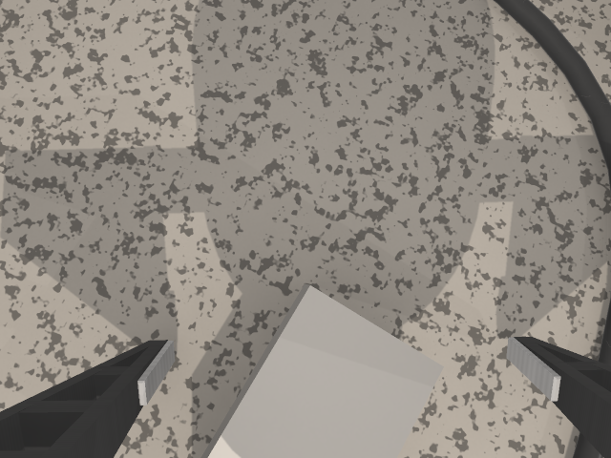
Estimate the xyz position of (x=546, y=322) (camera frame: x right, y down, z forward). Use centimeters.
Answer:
(7.0, 2.7, 10.6)

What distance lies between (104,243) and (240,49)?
7.2 cm

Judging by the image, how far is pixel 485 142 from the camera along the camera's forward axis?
0.113m

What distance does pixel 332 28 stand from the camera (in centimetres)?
11.6

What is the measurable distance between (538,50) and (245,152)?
100mm

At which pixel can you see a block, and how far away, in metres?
[326,389], 0.073 metres

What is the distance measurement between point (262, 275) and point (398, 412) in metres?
0.050

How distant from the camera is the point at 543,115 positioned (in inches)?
4.52

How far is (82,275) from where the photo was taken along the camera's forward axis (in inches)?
4.02

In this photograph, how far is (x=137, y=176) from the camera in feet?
0.350

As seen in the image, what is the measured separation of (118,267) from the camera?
103 mm

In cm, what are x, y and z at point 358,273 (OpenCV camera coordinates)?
(1.5, 1.3, 10.5)

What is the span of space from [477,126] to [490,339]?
0.064 m

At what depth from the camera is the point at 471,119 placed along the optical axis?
0.373 ft

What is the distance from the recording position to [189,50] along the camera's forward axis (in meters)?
0.113
